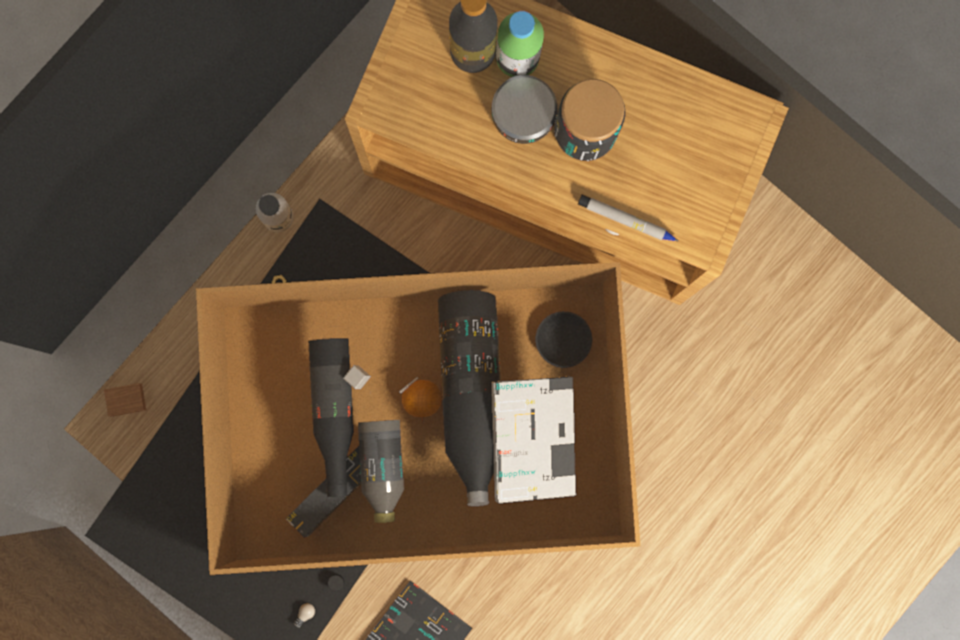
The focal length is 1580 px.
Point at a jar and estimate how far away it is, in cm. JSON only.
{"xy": [589, 119], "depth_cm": 194.2}
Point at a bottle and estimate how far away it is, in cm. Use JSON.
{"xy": [519, 44], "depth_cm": 194.7}
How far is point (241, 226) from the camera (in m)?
3.150
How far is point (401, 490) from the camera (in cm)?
229.3
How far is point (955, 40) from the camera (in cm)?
319.7
